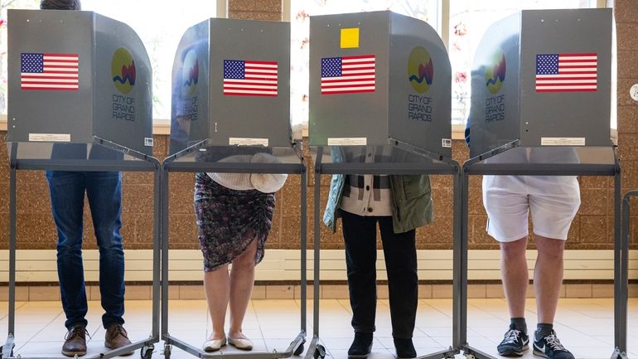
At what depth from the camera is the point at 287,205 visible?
4062mm

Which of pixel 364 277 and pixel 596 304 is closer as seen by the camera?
pixel 364 277

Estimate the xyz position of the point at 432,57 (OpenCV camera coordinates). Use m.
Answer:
(0.41, -0.44, 2.37)

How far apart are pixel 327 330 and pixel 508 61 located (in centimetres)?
156

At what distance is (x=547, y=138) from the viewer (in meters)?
2.21

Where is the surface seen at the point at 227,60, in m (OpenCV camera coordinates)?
(-0.32, -0.41, 2.30)

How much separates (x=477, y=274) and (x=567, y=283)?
59 centimetres

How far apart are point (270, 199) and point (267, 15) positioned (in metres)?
1.68

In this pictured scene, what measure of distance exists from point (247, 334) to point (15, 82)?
150 centimetres

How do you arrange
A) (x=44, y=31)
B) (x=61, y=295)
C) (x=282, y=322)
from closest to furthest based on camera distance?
1. (x=44, y=31)
2. (x=61, y=295)
3. (x=282, y=322)

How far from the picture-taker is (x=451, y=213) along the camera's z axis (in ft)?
13.7

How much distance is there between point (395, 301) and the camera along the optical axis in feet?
8.30

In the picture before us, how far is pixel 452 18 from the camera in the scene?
4.25 m

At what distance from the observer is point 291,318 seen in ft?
11.4

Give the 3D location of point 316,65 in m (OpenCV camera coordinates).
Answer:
(-0.01, -0.39, 2.29)

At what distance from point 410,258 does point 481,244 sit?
5.85ft

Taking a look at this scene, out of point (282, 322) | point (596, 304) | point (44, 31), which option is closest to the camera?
point (44, 31)

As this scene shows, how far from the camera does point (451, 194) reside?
4160 millimetres

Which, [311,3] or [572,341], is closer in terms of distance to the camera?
[572,341]

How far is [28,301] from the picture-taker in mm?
3869

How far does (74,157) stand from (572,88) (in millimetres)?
1784

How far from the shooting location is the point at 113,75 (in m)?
2.34
